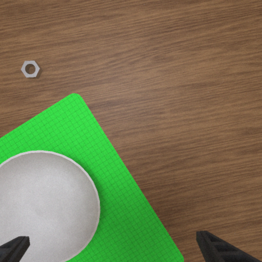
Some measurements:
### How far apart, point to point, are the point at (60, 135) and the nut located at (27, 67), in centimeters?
12.0 centimeters

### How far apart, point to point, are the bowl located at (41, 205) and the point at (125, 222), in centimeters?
14.4 centimeters

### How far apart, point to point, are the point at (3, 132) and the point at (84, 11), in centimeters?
24.1 centimeters

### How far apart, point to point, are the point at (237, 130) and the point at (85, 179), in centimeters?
26.6 centimeters

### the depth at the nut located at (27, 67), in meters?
0.354 meters

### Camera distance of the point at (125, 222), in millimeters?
377 millimeters

